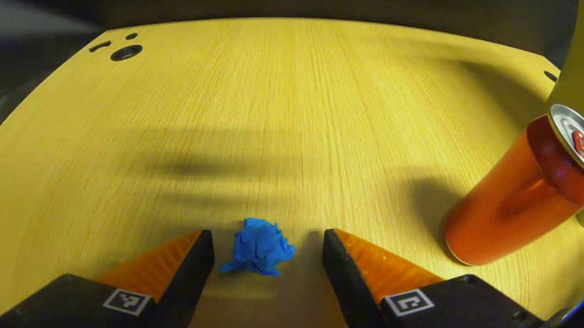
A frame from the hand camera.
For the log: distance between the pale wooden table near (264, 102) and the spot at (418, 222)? 166 mm
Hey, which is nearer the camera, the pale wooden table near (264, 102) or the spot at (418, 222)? the spot at (418, 222)
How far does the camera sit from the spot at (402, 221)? 155 mm
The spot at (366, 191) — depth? 171 mm
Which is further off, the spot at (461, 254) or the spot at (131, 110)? the spot at (131, 110)
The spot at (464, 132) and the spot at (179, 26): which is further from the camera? the spot at (179, 26)
